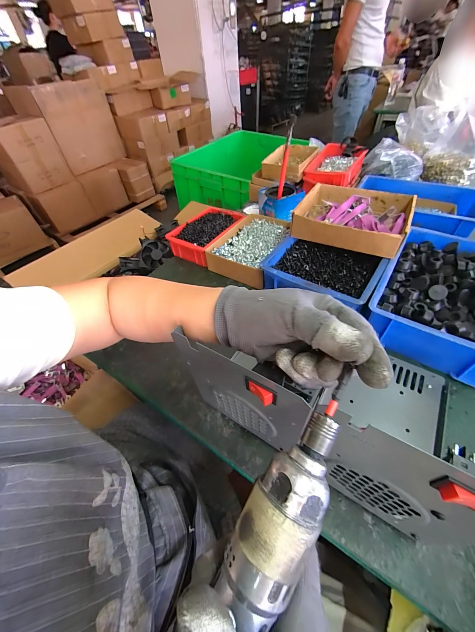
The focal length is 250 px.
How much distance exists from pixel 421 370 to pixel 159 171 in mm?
2757

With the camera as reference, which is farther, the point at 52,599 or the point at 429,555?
the point at 429,555

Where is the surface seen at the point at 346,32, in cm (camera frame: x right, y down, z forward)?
(65.4, -171.1, 151.0)

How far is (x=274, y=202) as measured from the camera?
657 millimetres

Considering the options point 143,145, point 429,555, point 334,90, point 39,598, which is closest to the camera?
point 39,598

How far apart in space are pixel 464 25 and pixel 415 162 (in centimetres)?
96.7

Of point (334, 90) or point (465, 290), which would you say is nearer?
point (465, 290)

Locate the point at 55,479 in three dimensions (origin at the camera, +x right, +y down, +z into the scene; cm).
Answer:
(-14.5, 13.0, 20.0)

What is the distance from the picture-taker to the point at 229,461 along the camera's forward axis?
0.345 meters

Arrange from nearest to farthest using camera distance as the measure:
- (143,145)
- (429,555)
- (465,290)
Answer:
(429,555) → (465,290) → (143,145)

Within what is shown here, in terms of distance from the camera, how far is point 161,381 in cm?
42.7

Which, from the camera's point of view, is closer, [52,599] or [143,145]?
[52,599]

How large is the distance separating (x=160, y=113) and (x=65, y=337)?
2771 millimetres

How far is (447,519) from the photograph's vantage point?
20.3 centimetres

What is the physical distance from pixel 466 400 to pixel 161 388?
473 millimetres

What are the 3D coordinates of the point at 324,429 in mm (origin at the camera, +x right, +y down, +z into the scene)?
(53, 69, 153)

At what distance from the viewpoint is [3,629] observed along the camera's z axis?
15.3cm

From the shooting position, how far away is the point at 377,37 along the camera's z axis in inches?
59.95

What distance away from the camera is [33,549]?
18.5cm

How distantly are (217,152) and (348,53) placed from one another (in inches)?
47.64

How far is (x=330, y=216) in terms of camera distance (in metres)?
0.557

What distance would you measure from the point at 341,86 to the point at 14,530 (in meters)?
2.420

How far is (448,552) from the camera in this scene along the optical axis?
27.1 cm
